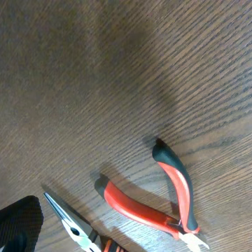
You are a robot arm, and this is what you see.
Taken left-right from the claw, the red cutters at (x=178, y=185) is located 19 mm to the right.
